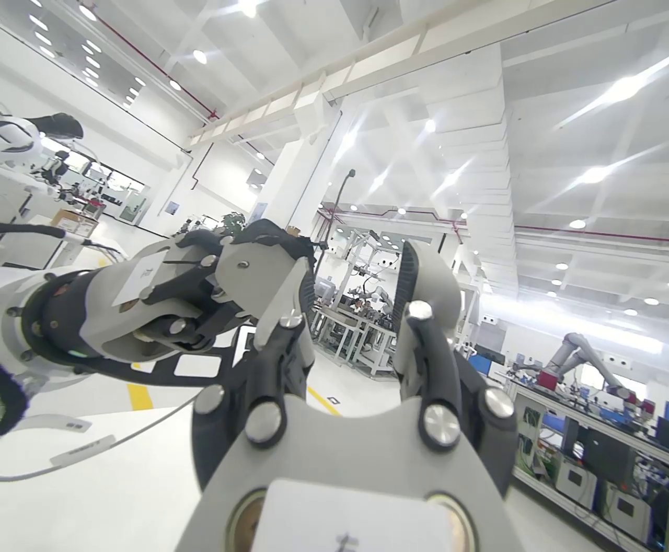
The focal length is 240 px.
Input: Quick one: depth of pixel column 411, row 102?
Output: 12.4 feet
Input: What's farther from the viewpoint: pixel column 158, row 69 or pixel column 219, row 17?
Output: pixel column 158, row 69
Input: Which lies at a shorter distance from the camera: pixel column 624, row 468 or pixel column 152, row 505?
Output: pixel column 152, row 505
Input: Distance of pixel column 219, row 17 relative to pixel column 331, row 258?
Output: 15.6 feet
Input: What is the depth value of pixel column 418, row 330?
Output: 0.3 feet
